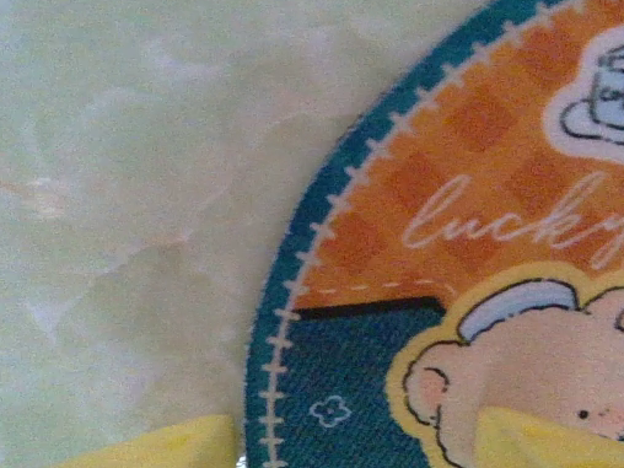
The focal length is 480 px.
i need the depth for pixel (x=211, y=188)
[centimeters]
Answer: 8.1
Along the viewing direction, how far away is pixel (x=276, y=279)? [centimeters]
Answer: 8.4
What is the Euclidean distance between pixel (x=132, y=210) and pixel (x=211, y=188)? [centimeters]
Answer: 1.4
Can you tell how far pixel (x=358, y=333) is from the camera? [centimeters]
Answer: 8.6
